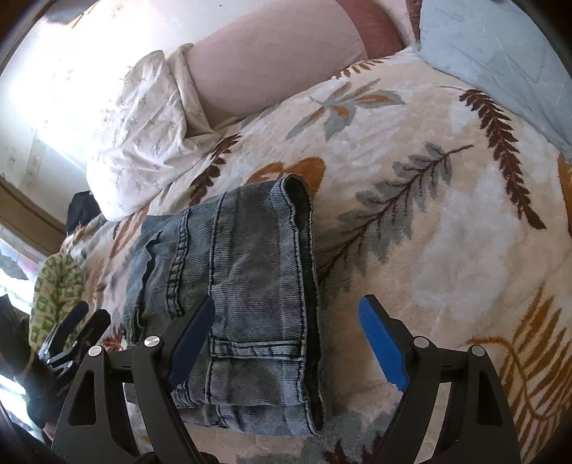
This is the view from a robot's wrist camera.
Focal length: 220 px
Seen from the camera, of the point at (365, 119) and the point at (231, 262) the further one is the point at (365, 119).
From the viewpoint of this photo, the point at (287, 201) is 165 mm away.
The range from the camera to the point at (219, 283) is 143 mm.
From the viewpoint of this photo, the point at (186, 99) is 326 mm away.
